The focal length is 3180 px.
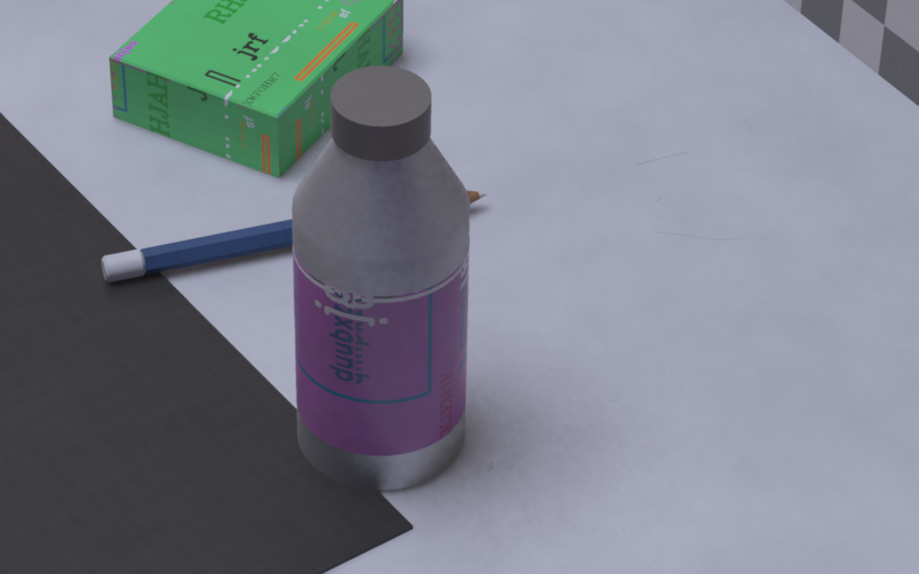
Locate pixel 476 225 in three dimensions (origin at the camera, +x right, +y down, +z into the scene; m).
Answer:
(0.006, -0.021, 1.113)

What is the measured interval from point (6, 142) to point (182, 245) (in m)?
0.10

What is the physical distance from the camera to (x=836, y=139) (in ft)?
3.78

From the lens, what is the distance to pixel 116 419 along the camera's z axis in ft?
3.38

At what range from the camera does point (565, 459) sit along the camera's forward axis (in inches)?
40.25

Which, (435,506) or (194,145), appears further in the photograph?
(194,145)

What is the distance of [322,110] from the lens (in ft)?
3.75

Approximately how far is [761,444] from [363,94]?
0.19 meters

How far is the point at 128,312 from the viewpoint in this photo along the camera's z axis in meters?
1.07

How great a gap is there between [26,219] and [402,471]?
188mm

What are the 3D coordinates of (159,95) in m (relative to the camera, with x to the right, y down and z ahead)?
(-0.107, -0.069, 1.137)

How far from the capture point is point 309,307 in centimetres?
97.3

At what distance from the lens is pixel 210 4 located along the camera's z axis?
1.16 m

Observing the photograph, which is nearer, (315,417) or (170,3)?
(315,417)

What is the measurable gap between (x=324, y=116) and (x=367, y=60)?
0.03 meters

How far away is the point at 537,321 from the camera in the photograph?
3.524 ft

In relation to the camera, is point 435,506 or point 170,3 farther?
point 170,3
